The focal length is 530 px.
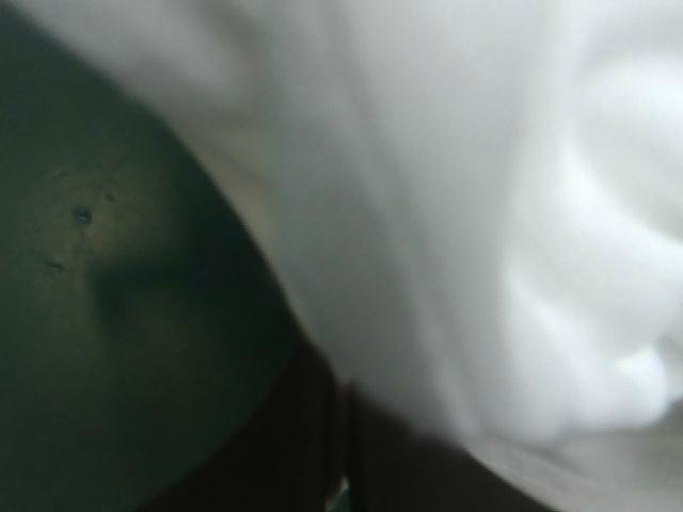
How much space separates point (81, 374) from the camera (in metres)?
0.12

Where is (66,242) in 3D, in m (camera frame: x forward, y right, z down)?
(0.109, -0.055, 0.003)

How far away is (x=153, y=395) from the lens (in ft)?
0.39

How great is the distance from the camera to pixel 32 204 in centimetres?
10.6

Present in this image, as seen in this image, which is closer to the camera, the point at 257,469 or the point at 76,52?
the point at 257,469

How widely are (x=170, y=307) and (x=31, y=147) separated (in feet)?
0.14

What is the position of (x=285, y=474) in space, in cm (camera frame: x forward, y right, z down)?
(6.6, -0.6, 3.0)

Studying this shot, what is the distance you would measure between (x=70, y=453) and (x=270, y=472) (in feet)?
0.26

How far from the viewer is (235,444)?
0.242ft

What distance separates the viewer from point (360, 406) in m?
0.09

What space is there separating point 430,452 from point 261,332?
0.05 m

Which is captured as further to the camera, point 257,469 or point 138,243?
point 138,243

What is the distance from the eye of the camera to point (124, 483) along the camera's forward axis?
4.90 inches

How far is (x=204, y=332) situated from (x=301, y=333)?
0.069 ft

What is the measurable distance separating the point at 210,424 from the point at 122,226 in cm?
4.9

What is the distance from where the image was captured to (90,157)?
0.10m

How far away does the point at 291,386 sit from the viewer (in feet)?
0.30

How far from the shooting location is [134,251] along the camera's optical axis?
0.360 ft

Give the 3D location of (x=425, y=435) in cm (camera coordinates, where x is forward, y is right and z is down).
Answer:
(7.6, 1.3, 3.0)

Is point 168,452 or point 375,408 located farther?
point 168,452
